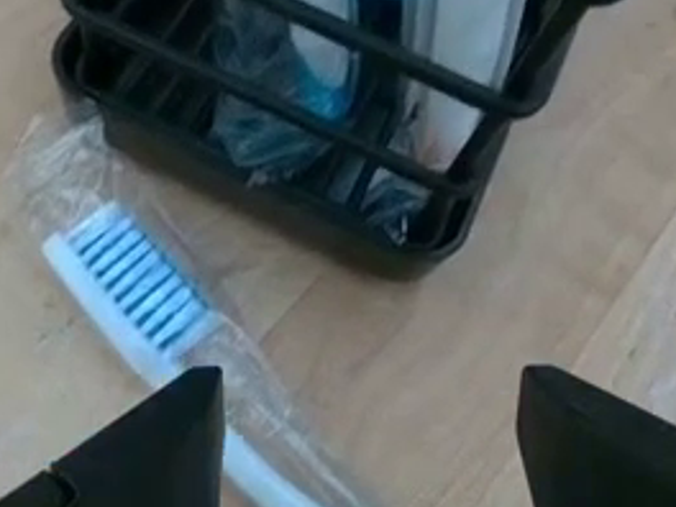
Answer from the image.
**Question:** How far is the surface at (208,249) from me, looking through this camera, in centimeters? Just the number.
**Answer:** 15.3

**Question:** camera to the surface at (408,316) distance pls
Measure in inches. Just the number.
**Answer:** 6.2

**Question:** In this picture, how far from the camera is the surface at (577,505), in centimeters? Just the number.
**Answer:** 9.0

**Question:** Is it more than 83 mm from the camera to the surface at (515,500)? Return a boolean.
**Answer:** true

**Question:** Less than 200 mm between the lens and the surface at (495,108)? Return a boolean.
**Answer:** true

